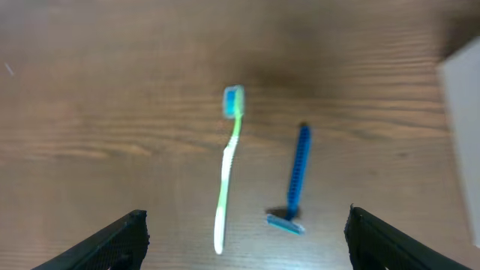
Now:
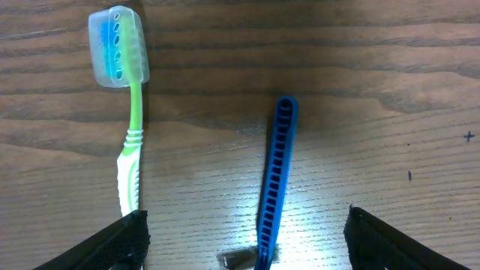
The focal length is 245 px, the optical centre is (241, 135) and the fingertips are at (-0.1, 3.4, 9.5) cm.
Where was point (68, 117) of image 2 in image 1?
[204, 130]
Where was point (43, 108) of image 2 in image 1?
[192, 125]
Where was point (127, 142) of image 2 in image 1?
[230, 142]
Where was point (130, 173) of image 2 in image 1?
[229, 157]
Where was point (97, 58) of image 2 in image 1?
[225, 105]
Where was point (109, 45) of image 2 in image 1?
[230, 100]
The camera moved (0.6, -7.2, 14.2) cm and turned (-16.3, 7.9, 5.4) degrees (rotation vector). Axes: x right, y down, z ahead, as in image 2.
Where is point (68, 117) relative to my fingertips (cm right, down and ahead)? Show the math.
Same point in image 1: (204, 130)
Lens distortion: small
Without the rotation = (204, 130) rotated by (16.3, -7.9, -5.4) degrees = (162, 62)
Parallax in x = 162 − 68 = 94 px
Pixels from centre = 162 − 241 = -79 px
Depth = (focal length × move right − pixels from centre × move ahead) ÷ parallax = (245 × 0.6 − (-79) × 14.2) ÷ 94 = (147 − (-1121.8)) ÷ 94 = 1268.8 ÷ 94 = 13.5 cm
Right of the camera ≈ -9.7 cm
Down from the camera ≈ -1.0 cm
From the fingertips = (right, down, depth) − fingertips = (-9.7, -1.0, 13.5) − (-0.1, 3.4, 9.5) = (-9.6, -4.4, 4.0) cm
Between the fingers? no
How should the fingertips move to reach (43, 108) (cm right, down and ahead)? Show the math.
Same point in image 1: (192, 125)
Lens distortion: small
Without the rotation = (192, 125) rotated by (16.3, -7.9, -5.4) degrees = (148, 57)
Parallax in x = 148 − 43 = 105 px
Pixels from centre = 148 − 241 = -93 px
Depth = (focal length × move right − pixels from centre × move ahead) ÷ parallax = (245 × 0.6 − (-93) × 14.2) ÷ 105 = (147 − (-1320.6)) ÷ 105 = 1467.6 ÷ 105 = 14.0 cm
Right of the camera ≈ -11.5 cm
Down from the camera ≈ -1.6 cm
From the fingertips = (right, down, depth) − fingertips = (-11.5, -1.6, 14.0) − (-0.1, 3.4, 9.5) = (-11.4, -5.0, 4.5) cm
Between the fingers? no
